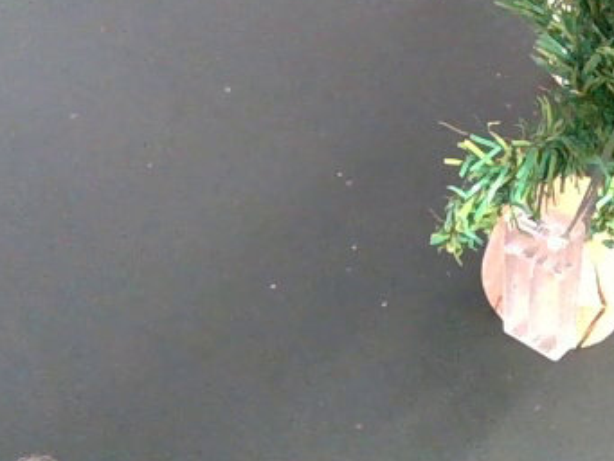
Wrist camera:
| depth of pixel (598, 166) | 216 mm |
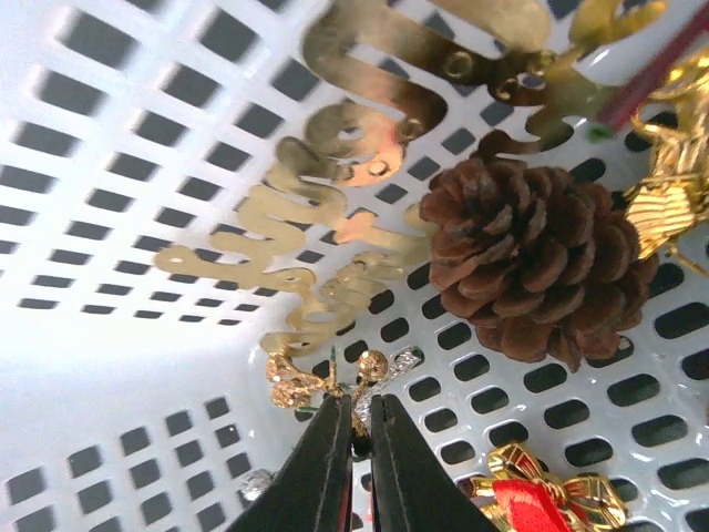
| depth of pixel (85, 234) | 91 mm |
